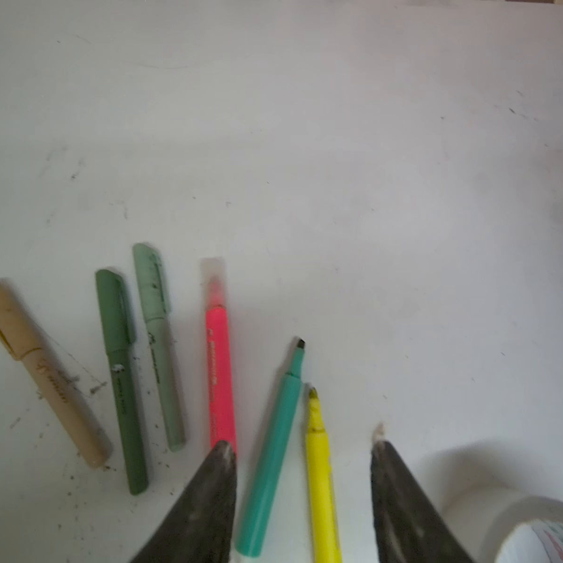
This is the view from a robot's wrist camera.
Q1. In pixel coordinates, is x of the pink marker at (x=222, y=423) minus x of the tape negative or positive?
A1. Negative

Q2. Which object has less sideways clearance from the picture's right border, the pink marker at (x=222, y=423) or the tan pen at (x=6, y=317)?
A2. The pink marker

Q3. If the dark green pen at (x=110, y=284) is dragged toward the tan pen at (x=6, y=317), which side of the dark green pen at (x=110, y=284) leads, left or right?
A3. Left

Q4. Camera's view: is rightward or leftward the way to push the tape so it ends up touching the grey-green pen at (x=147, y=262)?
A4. Leftward

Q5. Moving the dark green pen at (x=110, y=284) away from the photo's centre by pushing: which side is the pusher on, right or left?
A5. Right

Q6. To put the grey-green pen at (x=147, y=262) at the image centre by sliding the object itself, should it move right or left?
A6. Right

